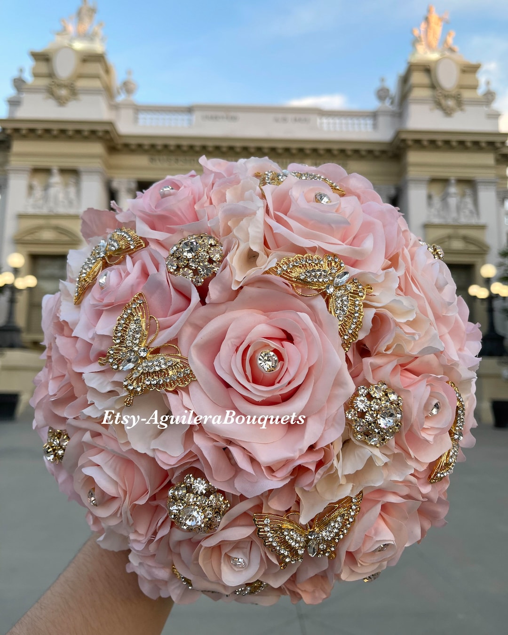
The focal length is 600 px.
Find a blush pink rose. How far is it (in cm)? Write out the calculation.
Location: (258, 390)
Edges: (239, 290), (298, 458)
Apparent size = sqrt((298 - 239)^2 + (458 - 290)^2) = 178 px
True size: about 10.1 cm
Depth = focal length * true size / apparent size = 600 * 10.1 / 178 = 34.0 cm
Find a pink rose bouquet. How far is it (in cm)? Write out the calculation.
Location: (257, 384)
Edges: (235, 164), (277, 599)
Apparent size = sqrt((277 - 235)^2 + (599 - 164)^2) = 437 px
True size: about 25.3 cm
Depth = focal length * true size / apparent size = 600 * 25.3 / 437 = 34.7 cm
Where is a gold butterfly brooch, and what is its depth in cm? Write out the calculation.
Location: (144, 355)
Edges: (121, 312), (164, 390)
Apparent size = sqrt((164 - 121)^2 + (390 - 312)^2) = 89 px
True size: about 5.1 cm
Depth = focal length * true size / apparent size = 600 * 5.1 / 89 = 34.4 cm
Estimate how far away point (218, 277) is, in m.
0.342
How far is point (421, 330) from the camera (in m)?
0.349
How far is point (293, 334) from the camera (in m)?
0.339
